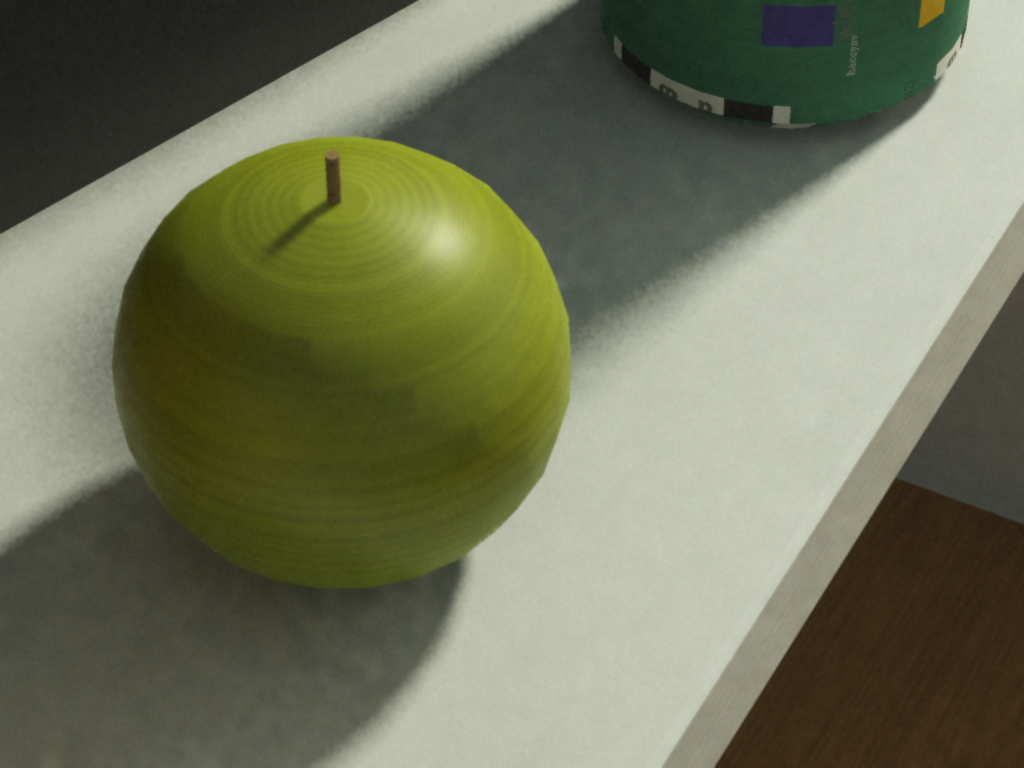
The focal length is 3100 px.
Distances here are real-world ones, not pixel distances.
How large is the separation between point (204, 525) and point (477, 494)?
0.159 feet

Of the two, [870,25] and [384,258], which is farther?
[870,25]

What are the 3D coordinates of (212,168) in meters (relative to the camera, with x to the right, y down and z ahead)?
(-0.064, -0.046, 0.661)

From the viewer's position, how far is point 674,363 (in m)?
0.616

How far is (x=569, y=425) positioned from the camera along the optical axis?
0.604m

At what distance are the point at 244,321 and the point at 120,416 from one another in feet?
0.142

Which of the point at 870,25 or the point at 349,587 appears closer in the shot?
the point at 349,587

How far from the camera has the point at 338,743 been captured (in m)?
0.545

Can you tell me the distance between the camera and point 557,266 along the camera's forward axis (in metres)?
0.638

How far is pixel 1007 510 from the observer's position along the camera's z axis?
4.758ft

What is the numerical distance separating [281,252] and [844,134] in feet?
0.599

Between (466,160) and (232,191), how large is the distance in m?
0.128

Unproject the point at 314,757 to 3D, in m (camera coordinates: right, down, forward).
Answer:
(-0.035, 0.065, 0.543)

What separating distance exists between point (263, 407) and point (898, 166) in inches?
7.60

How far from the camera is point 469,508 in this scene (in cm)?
53.8

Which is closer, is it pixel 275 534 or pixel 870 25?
pixel 275 534

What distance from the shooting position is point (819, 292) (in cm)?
63.2

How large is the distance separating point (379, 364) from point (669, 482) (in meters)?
0.091

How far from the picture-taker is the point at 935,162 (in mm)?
662

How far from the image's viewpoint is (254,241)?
20.86 inches

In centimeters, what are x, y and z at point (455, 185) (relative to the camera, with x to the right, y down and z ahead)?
(-1.0, -3.5, 54.6)
